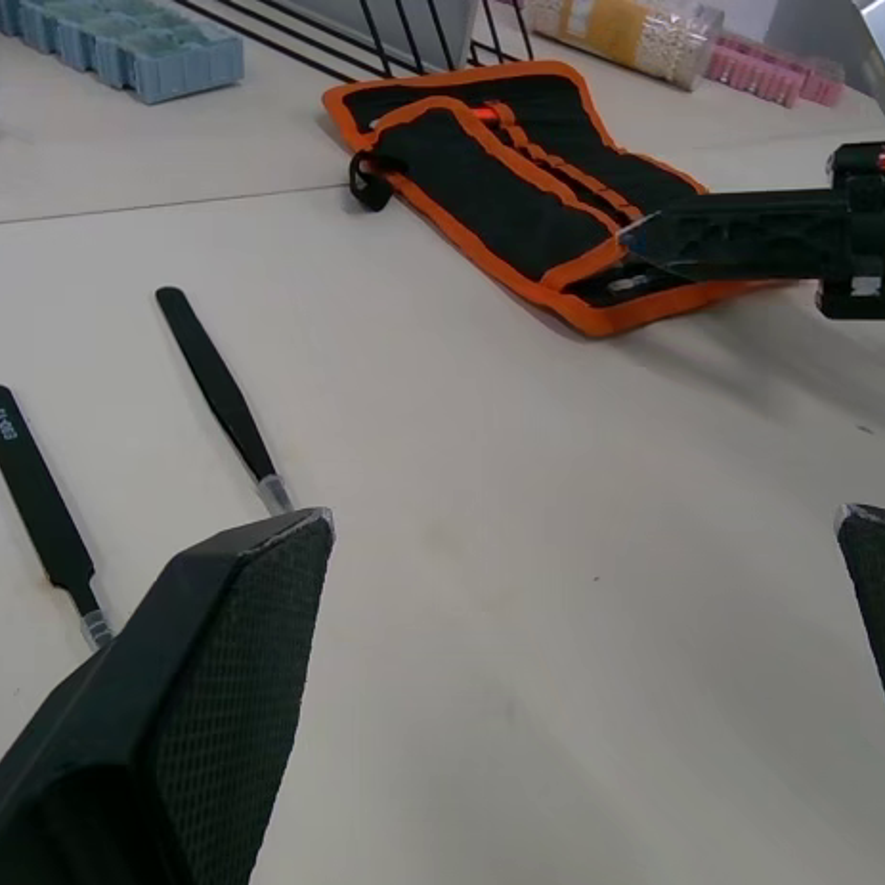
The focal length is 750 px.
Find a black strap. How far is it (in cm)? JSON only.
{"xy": [367, 186], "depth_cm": 31.9}
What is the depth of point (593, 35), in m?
0.574
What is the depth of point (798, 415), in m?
0.272
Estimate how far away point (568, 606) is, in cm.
18.6
